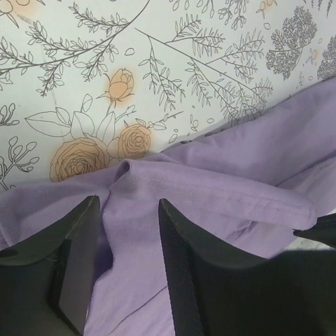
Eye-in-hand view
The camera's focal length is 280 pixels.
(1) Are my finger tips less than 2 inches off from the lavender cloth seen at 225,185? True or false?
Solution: False.
